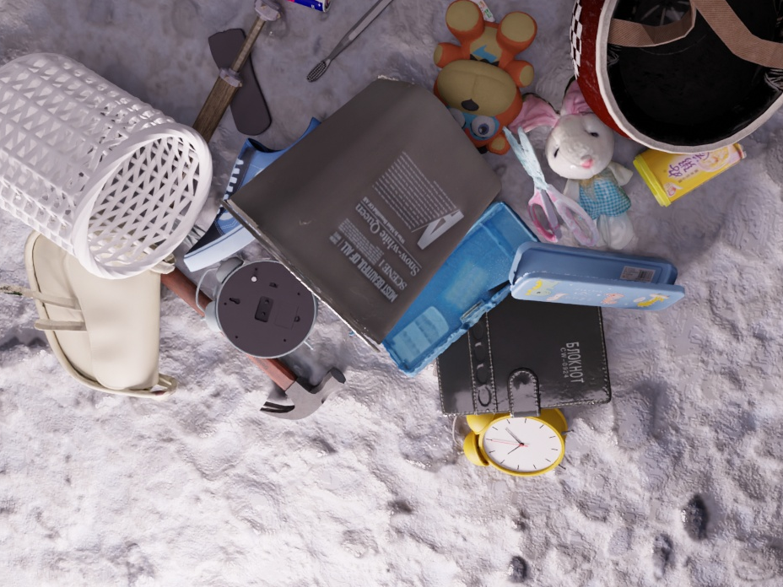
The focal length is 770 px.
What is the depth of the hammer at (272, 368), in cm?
101.9
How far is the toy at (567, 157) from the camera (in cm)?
86.4
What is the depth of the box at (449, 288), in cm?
90.0
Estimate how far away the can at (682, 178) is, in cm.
86.3
